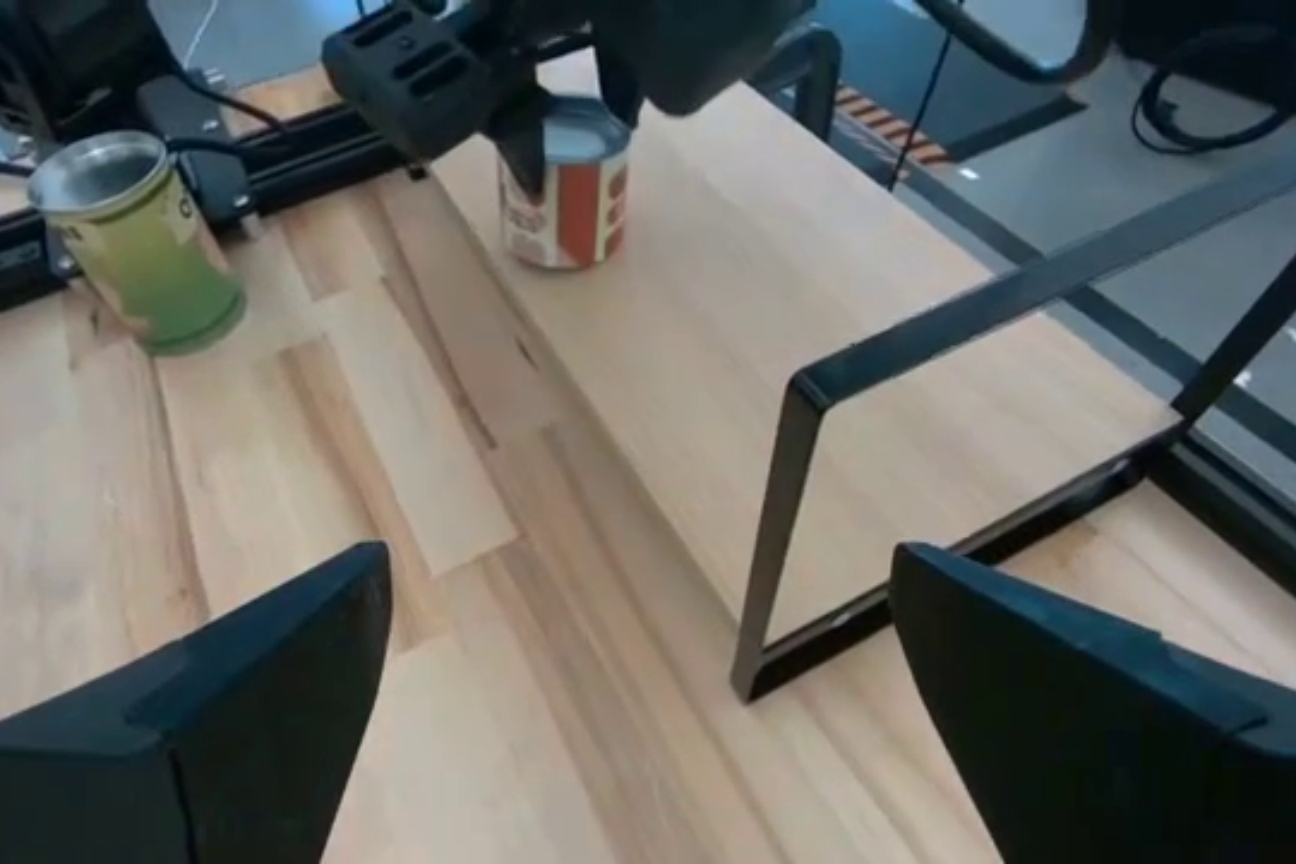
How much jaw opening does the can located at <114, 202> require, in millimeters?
64mm
